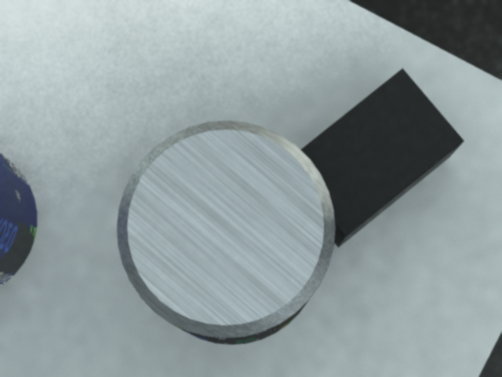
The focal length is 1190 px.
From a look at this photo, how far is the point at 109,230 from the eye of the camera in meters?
0.511

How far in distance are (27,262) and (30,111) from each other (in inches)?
2.58

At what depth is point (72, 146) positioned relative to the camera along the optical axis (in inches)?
20.33

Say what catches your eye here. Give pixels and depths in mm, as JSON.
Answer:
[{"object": "box", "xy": [380, 151], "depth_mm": 475}]

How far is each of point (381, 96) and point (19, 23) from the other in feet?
0.541

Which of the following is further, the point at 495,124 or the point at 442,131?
the point at 495,124

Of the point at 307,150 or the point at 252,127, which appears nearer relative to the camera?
the point at 252,127

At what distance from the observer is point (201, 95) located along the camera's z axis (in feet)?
1.704

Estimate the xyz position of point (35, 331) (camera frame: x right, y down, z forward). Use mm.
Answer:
(-91, 60, 504)

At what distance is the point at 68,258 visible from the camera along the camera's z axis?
50.9 cm

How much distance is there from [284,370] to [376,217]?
0.249ft

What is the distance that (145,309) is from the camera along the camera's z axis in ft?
1.659

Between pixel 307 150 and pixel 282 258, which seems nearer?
pixel 282 258

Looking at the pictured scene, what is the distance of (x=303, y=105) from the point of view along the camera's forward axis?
1.702ft

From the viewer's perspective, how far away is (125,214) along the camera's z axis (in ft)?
1.318

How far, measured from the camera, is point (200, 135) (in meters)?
0.405

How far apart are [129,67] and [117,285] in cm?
9.5

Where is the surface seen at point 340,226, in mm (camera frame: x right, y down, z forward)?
(35, 15, 471)
